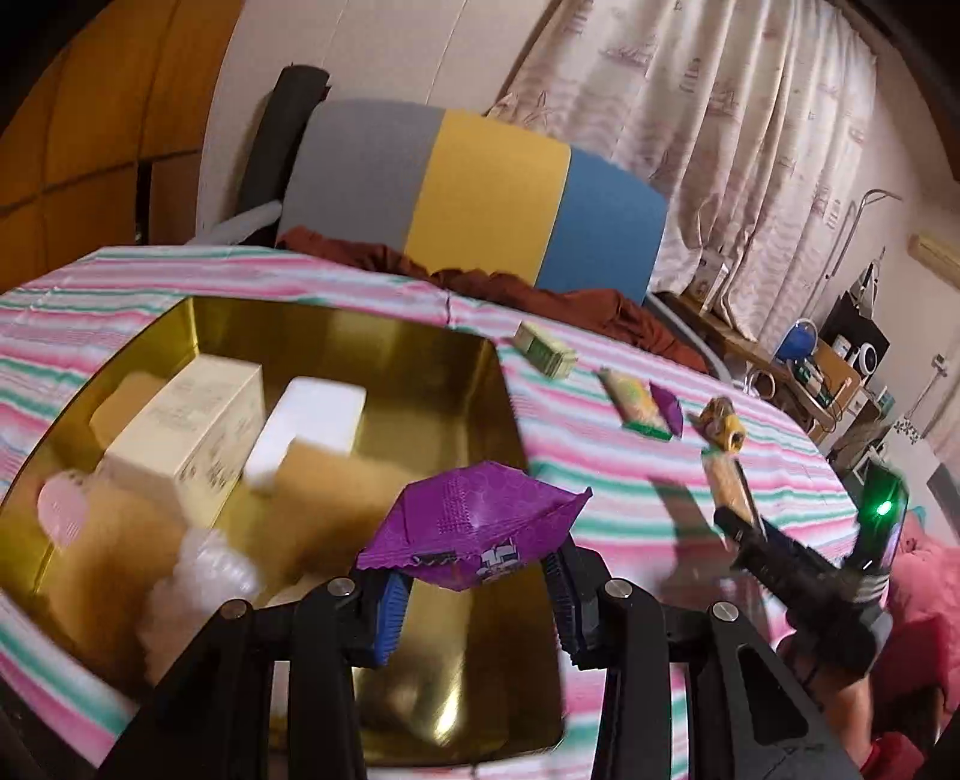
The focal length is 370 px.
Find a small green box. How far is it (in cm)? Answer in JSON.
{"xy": [545, 359], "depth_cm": 37.7}
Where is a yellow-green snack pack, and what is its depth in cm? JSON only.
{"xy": [636, 404], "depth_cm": 36.9}
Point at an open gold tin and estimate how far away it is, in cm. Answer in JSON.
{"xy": [420, 360], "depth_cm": 29.7}
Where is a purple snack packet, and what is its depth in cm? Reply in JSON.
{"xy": [474, 531], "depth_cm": 9.1}
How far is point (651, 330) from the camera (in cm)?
78.0
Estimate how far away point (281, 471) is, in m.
0.136
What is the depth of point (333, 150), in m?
0.740
